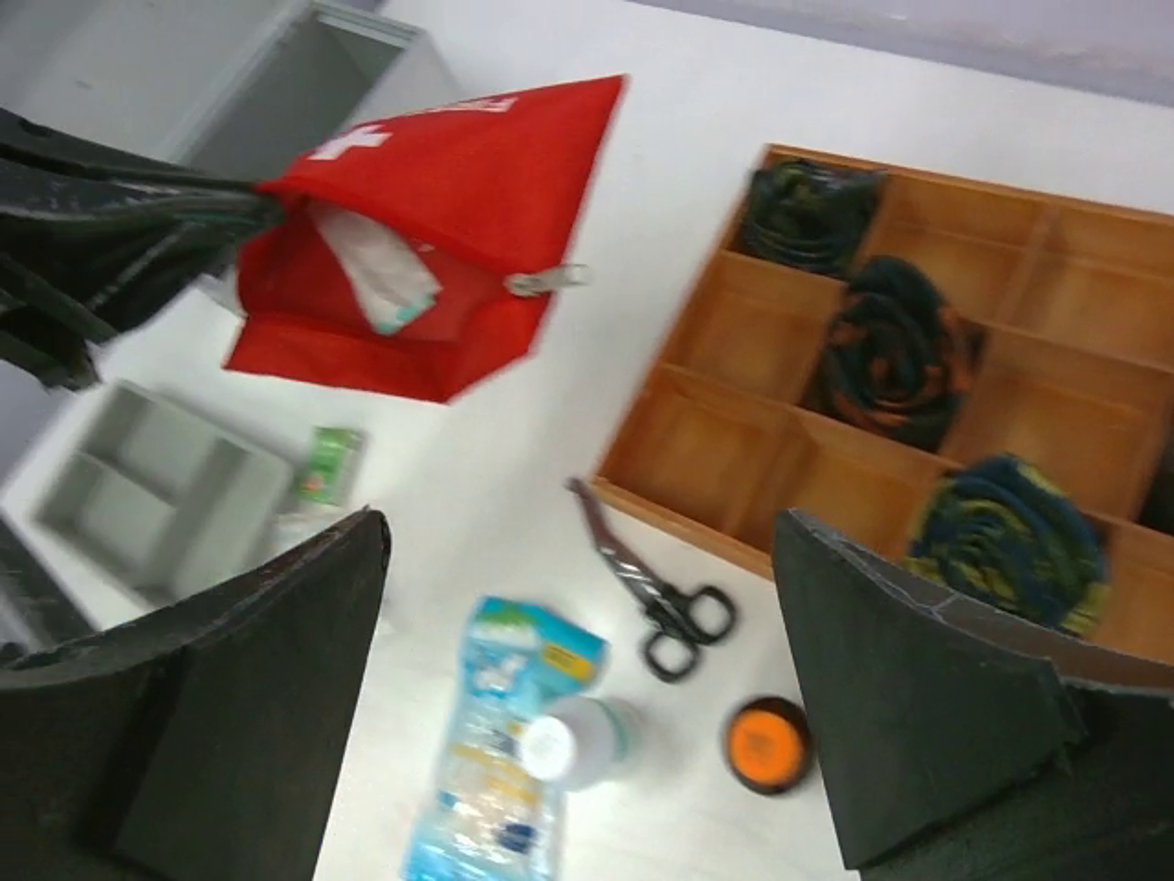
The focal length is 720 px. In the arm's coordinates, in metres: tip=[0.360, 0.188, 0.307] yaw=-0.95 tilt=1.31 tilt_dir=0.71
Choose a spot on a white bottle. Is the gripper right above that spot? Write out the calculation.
White bottle: pixel (580, 744)
Spot straight below the gripper: (737, 666)
Error right in the picture ≈ -0.066 m
Error up in the picture ≈ -0.040 m
Picture right, in the arm's axes = (cos(yaw), sin(yaw)) = (cos(-0.95), sin(-0.95)) = (0.582, -0.813)
Picture up, in the arm's axes = (-sin(yaw), cos(yaw)) = (0.813, 0.582)
Move = error right × picture right + error up × picture up = -0.066 × (0.582, -0.813) + (-0.040) × (0.813, 0.582) = (-0.071, 0.030) m
Target = tip + move = (0.360, 0.188) + (-0.071, 0.030) = (0.289, 0.218) m
Length of the move = √((-0.071)² + 0.030²) = 0.077 m
Lined up (within 0.02 m)? 0.077 ≥ 0.02, so no
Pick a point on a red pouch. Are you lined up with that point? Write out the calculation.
Red pouch: pixel (474, 182)
Spot straight below the gripper: (737, 666)
Error right in the picture ≈ -0.057 m
Error up in the picture ≈ 0.151 m
Picture right, in the arm's axes = (cos(yaw), sin(yaw)) = (cos(-0.95), sin(-0.95)) = (0.582, -0.813)
Picture up, in the arm's axes = (-sin(yaw), cos(yaw)) = (0.813, 0.582)
Move = error right × picture right + error up × picture up = -0.057 × (0.582, -0.813) + 0.151 × (0.813, 0.582) = (0.090, 0.134) m
Target = tip + move = (0.360, 0.188) + (0.090, 0.134) = (0.450, 0.322) m
Length of the move = √(0.090² + 0.134²) = 0.161 m
Lined up (within 0.02 m)? 0.161 ≥ 0.02, so no
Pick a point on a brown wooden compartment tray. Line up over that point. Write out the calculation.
Brown wooden compartment tray: pixel (1057, 283)
Spot straight below the gripper: (737, 666)
Error right in the picture ≈ 0.208 m
Error up in the picture ≈ 0.209 m
Picture right, in the arm's axes = (cos(yaw), sin(yaw)) = (cos(-0.95), sin(-0.95)) = (0.582, -0.813)
Picture up, in the arm's axes = (-sin(yaw), cos(yaw)) = (0.813, 0.582)
Move = error right × picture right + error up × picture up = 0.208 × (0.582, -0.813) + 0.209 × (0.813, 0.582) = (0.291, -0.047) m
Target = tip + move = (0.360, 0.188) + (0.291, -0.047) = (0.651, 0.141) m
Length of the move = √(0.291² + (-0.047)²) = 0.295 m
Lined up before moving (within 0.02 m)? 0.295 ≥ 0.02, so no
